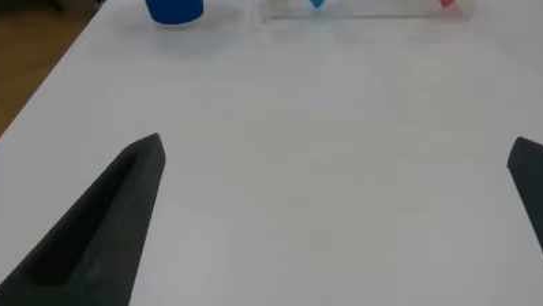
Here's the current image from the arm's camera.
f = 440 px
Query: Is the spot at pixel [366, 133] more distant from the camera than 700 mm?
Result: Nope.
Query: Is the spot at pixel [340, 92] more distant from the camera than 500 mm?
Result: Nope.
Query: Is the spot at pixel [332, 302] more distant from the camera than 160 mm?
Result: Yep.
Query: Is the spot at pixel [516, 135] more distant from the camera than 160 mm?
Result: Yep.
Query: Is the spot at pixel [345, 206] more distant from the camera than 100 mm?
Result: Yep.
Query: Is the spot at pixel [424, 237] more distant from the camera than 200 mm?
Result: Yep.
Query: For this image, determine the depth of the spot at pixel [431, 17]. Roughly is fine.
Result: Approximately 492 mm.
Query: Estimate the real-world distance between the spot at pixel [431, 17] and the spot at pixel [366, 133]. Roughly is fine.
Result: Looks like 227 mm.
